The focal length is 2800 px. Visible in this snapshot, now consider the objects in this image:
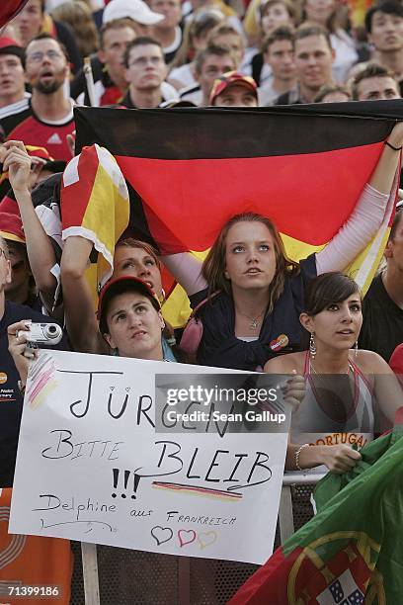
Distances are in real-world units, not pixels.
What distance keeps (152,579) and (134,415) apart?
601 mm

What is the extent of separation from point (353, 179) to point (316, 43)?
913 cm

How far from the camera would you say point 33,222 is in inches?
460

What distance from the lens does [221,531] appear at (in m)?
10.2

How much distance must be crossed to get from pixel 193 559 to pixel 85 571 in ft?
1.46

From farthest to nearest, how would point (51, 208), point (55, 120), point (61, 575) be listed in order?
point (55, 120)
point (51, 208)
point (61, 575)

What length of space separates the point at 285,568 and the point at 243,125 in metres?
3.40

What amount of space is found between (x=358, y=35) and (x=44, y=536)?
18950 mm

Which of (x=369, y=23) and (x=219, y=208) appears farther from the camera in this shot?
(x=369, y=23)

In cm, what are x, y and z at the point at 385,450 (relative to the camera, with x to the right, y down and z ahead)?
(66, 53, 1009)

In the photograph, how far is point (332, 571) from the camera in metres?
9.90

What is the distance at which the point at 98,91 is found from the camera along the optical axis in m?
22.8

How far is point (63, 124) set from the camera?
63.5 feet

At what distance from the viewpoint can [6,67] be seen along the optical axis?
20.6 metres

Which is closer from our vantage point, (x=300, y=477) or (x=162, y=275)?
(x=300, y=477)

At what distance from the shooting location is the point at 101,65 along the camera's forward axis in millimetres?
23187

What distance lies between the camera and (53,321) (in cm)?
1131

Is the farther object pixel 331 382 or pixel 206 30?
pixel 206 30

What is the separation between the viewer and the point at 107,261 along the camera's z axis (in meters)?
11.9

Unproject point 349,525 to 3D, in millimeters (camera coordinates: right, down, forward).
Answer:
(513, 774, 9711)

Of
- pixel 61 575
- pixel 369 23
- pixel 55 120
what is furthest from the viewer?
pixel 369 23

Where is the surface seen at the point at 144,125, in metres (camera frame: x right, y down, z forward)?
(-0.25, -0.79, 12.52)

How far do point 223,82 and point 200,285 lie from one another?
5.22 meters
